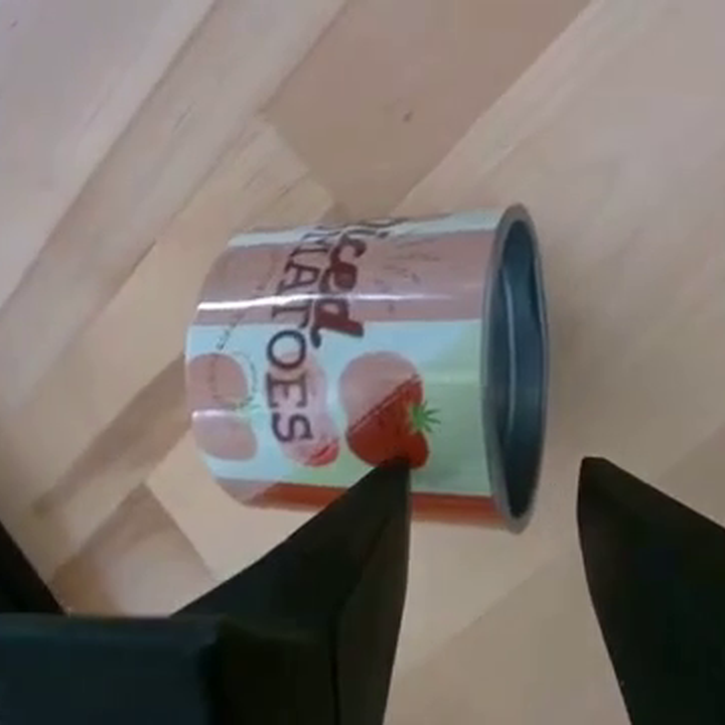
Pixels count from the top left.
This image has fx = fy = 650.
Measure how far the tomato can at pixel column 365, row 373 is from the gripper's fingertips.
around 1.1in
